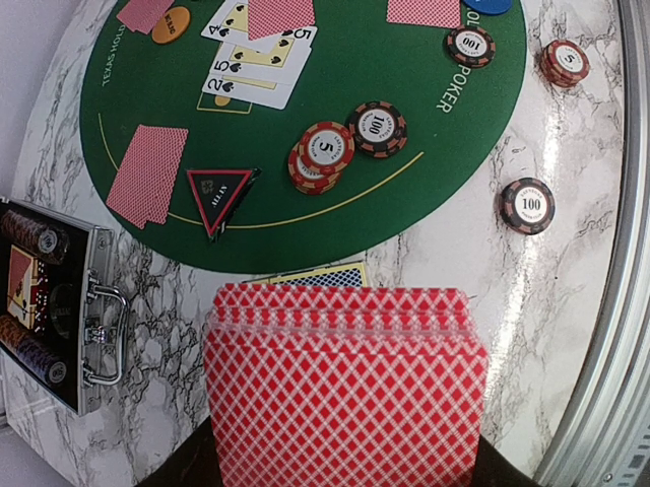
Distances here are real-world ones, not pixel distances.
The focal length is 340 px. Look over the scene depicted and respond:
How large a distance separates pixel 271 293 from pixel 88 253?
283mm

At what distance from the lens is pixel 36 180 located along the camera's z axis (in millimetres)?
328

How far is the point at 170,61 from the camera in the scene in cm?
28.4

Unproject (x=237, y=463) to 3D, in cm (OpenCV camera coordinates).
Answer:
(-2.3, 5.2, 7.0)

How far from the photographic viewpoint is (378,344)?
0.062 m

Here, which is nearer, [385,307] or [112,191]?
[385,307]

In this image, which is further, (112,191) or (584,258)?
(112,191)

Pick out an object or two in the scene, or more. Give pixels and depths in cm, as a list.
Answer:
- blue-backed card (325, 275): 23.2 cm

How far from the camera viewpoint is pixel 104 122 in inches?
11.81

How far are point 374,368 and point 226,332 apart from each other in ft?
0.106

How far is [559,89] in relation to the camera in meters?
0.218

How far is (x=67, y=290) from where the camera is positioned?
11.55 inches

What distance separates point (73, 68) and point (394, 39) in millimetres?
409

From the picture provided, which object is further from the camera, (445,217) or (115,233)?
(115,233)

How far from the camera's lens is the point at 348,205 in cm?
24.9

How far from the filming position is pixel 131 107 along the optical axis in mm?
292

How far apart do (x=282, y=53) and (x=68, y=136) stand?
0.932ft

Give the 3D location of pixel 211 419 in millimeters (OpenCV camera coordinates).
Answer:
(-29, 41, 73)
